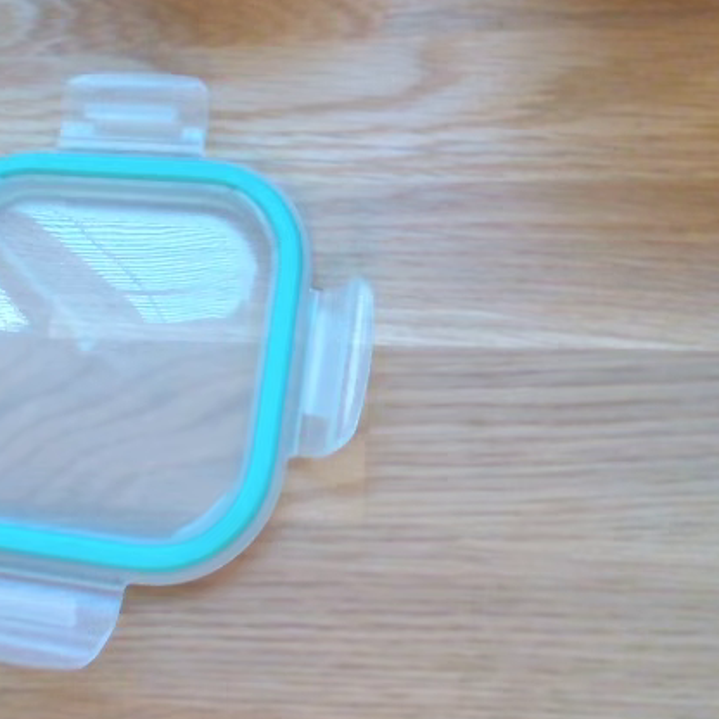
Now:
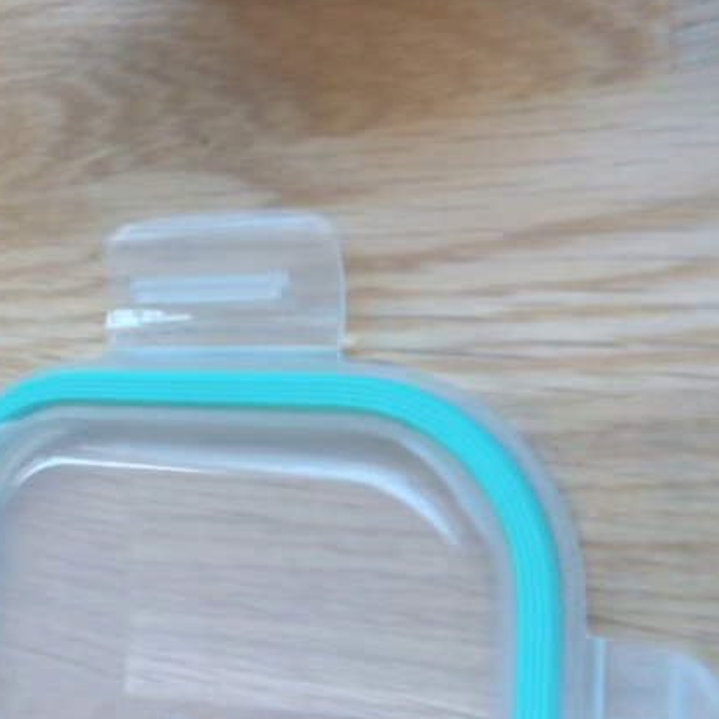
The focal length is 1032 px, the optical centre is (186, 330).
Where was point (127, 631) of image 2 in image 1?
[52, 304]
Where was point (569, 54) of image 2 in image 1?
[334, 22]
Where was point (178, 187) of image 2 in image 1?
[110, 64]
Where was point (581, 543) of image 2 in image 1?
[312, 254]
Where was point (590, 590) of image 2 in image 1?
[313, 275]
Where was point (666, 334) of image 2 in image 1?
[364, 158]
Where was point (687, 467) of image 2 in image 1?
[365, 219]
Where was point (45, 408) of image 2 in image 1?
[13, 176]
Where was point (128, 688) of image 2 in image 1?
[51, 335]
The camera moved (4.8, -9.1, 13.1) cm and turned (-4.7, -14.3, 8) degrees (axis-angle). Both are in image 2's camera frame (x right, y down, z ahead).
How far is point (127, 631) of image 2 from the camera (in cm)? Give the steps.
Same point in image 1: (52, 304)
Lens distortion: small
Corrected for the turn = (52, 304) rotated by (4.7, 14.3, -8) degrees = (302, 220)
Disparity in y = 220 - 631 = -411 px
Pixels from centre = 220 - 330 = -110 px
Depth = (focal length * move down - pixels from centre * move ahead) / disparity = (1032 * (-9.1) - (-110) * 13.1) / (-411) = (-9391.2 - (-1441)) / (-411) = -7950.2 / (-411) = 19.3 cm
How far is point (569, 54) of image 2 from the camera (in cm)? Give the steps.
Same point in image 1: (334, 22)
Lens distortion: small
Corrected for the turn = (334, 22) rotated by (4.7, 14.3, -8) degrees = (564, -136)
Disparity in y = -136 - 54 = -190 px
Pixels from centre = -136 - 330 = -466 px
Depth = (focal length * move down - pixels from centre * move ahead) / disparity = (1032 * (-9.1) - (-466) * 13.1) / (-190) = (-9391.2 - (-6104.6)) / (-190) = -3286.6 / (-190) = 17.3 cm
